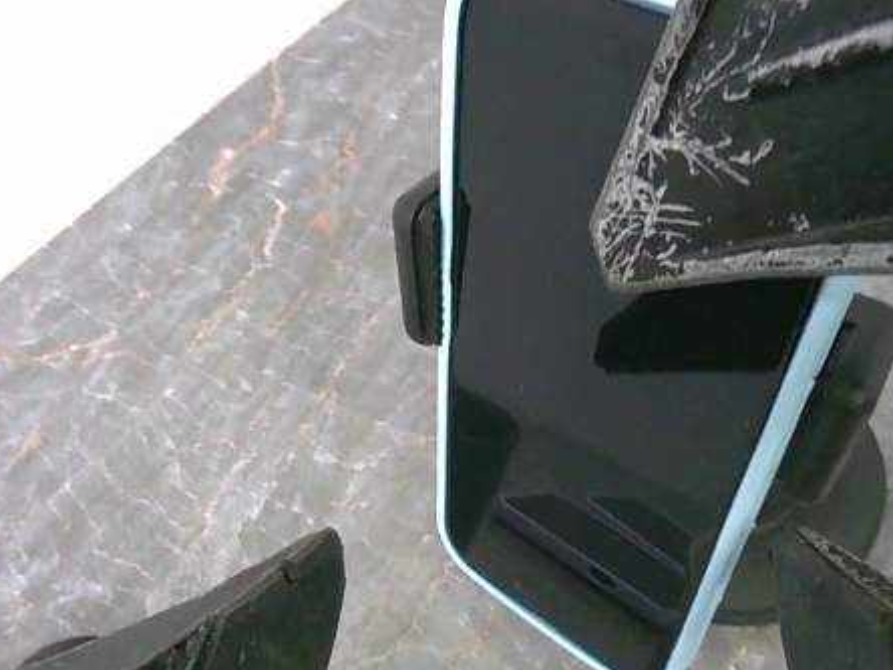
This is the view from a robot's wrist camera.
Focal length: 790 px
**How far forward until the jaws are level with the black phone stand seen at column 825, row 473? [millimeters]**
6mm.

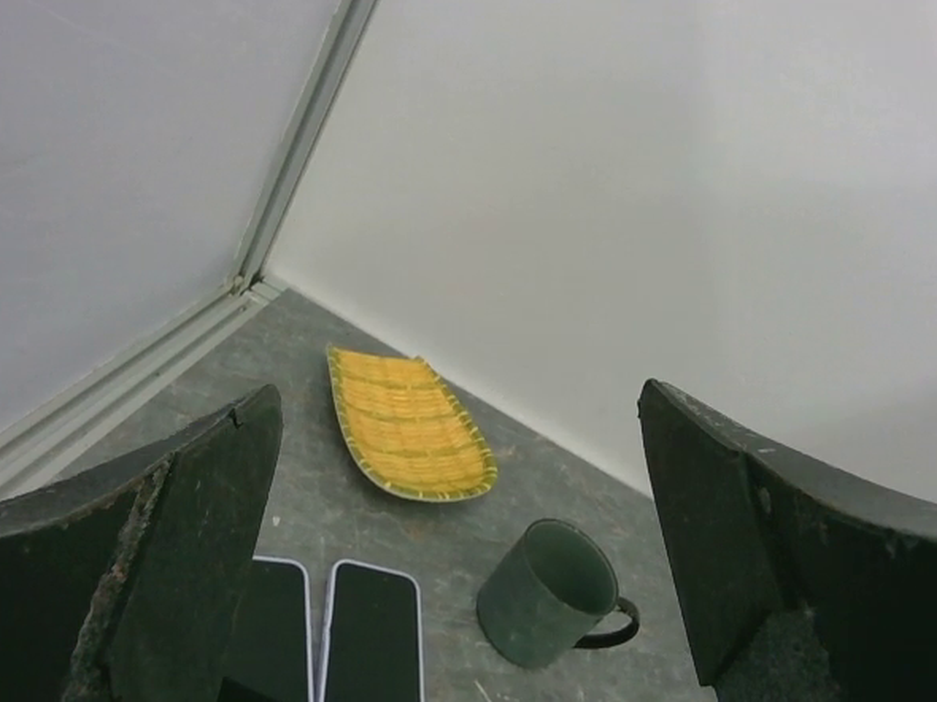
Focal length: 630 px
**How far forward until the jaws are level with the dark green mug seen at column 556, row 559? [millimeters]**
105mm.

